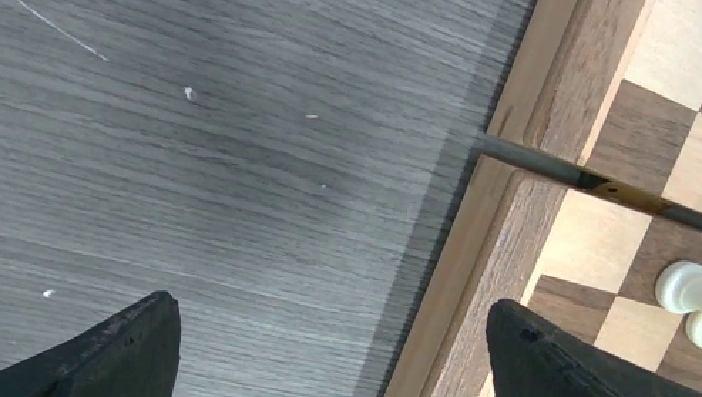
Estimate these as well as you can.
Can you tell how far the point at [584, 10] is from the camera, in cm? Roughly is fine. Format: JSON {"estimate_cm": 17}
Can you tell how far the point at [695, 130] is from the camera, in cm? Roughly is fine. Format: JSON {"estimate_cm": 19}
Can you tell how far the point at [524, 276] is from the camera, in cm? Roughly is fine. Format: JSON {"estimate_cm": 19}
